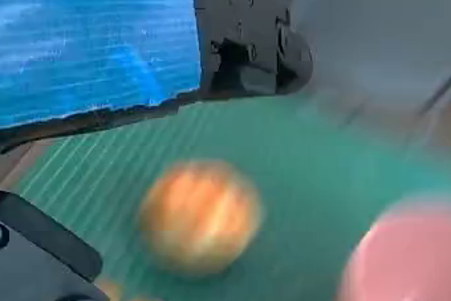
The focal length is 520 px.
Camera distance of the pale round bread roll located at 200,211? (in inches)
Depth: 12.7 inches.
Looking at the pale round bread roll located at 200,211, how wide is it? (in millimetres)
It measures about 72 millimetres.
